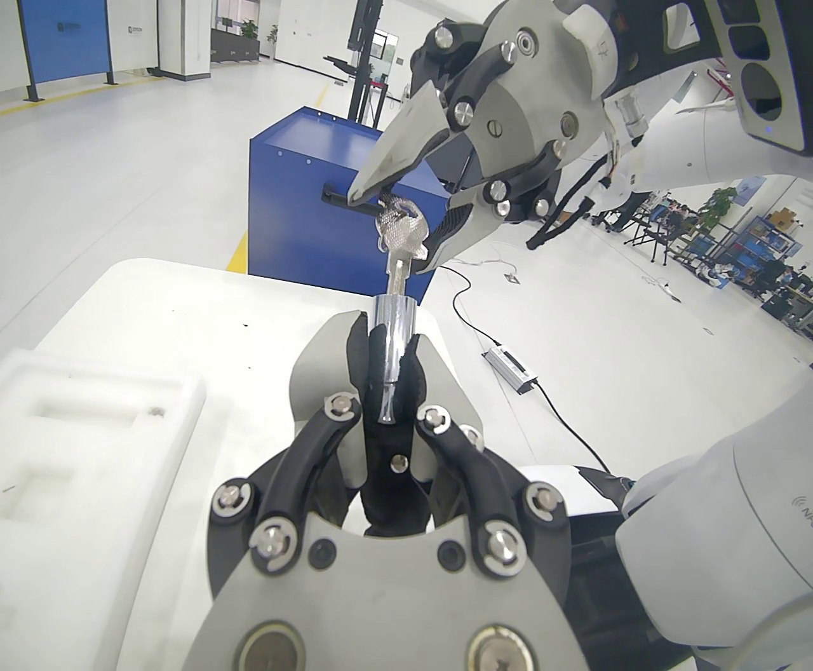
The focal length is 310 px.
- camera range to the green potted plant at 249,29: 202.6 inches
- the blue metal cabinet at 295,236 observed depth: 23.9 inches
